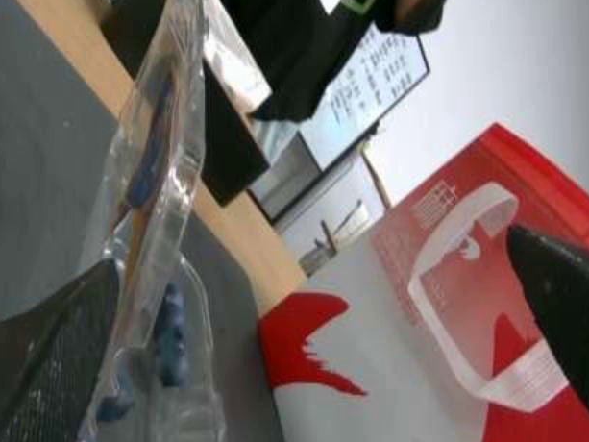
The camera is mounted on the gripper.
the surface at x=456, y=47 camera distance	3.19 m.
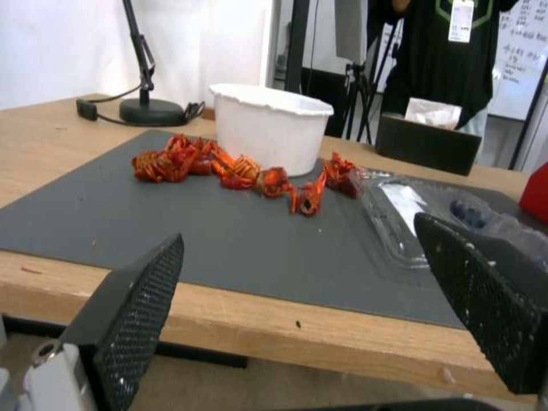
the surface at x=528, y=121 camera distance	2.62 m.
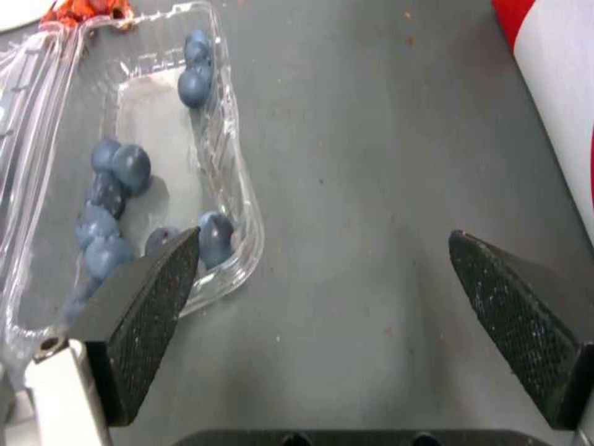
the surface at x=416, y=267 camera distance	0.14 m.
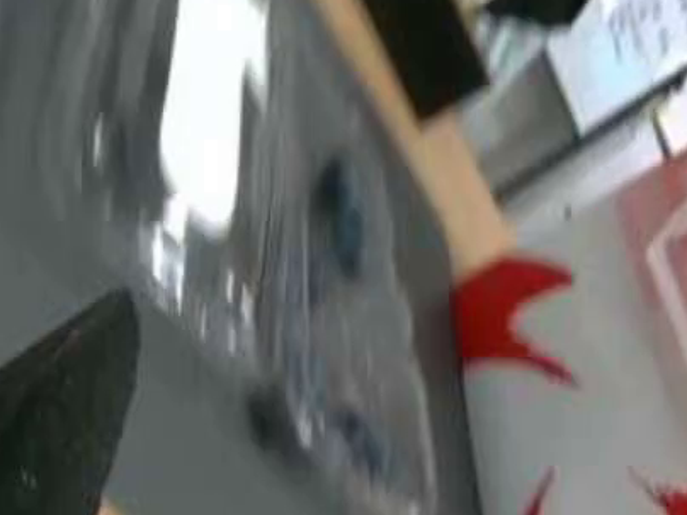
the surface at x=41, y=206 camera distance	0.25 m.
